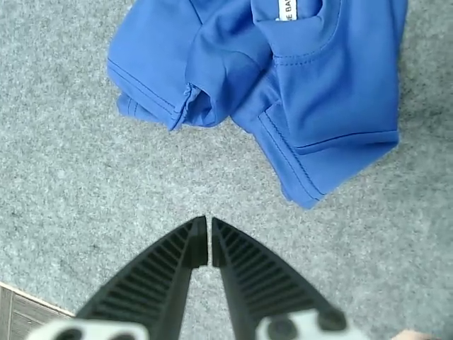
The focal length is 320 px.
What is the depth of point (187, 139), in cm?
27.5
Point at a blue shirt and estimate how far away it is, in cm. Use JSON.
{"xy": [283, 92], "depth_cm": 18.9}
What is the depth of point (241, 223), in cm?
26.4
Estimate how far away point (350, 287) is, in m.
0.240
